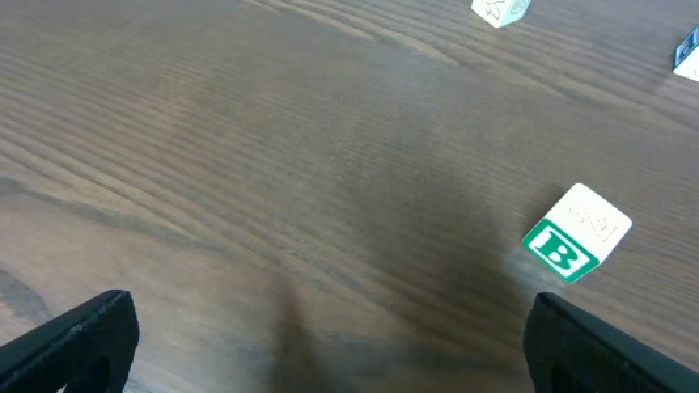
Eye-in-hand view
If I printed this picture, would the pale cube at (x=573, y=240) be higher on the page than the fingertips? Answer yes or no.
Yes
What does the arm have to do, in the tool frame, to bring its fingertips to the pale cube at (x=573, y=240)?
Right by 11.2 centimetres, down by 4.2 centimetres, forward by 8.5 centimetres
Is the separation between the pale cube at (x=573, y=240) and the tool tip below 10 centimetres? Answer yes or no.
No
